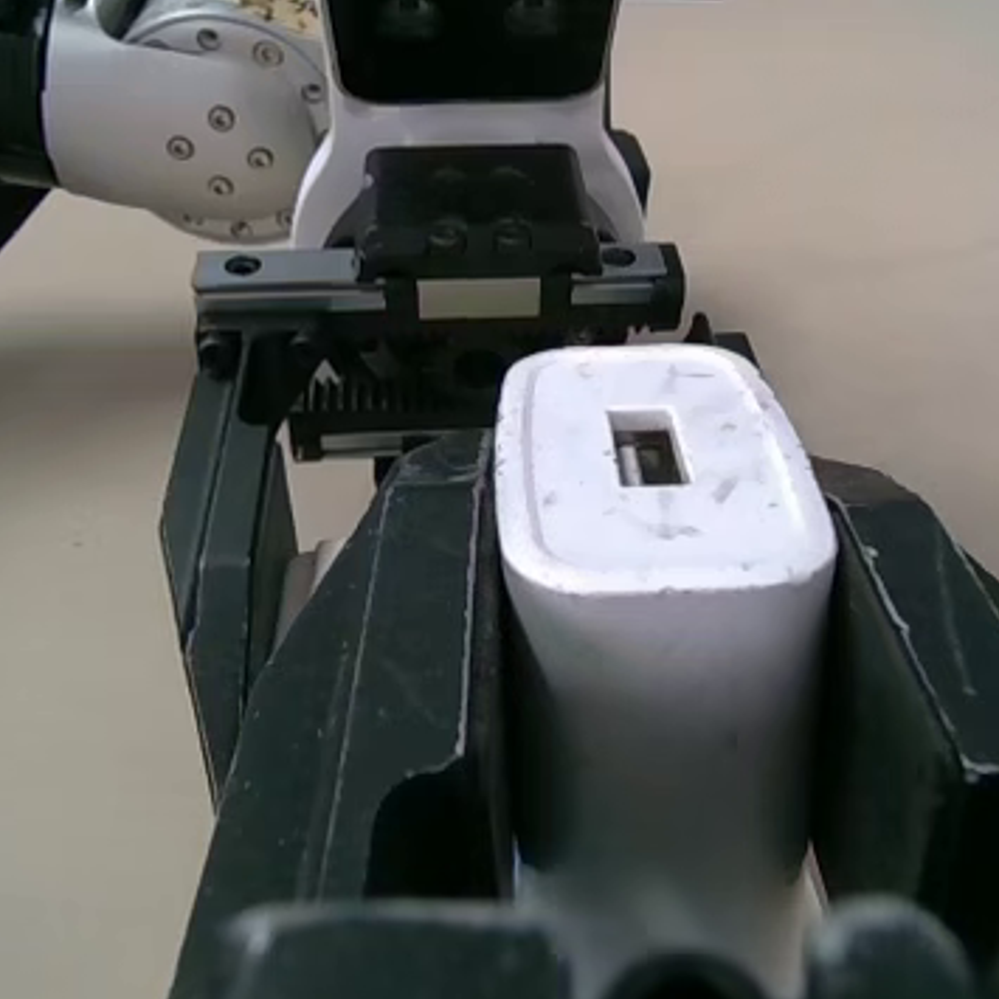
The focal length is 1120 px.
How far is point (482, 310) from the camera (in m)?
0.16
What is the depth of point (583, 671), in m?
0.07
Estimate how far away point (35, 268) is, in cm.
35.5
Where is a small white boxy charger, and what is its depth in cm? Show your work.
Pixel: (659, 510)
Endpoints: (518, 676), (814, 672)
Size in the image = √((814 − 518)² + (676 − 672)²) = 296 px
Real size ≈ 1.9 cm
Distance from the camera = focal length × real size ÷ size in the image = 1120 × 1.9 ÷ 296 = 7.2 cm
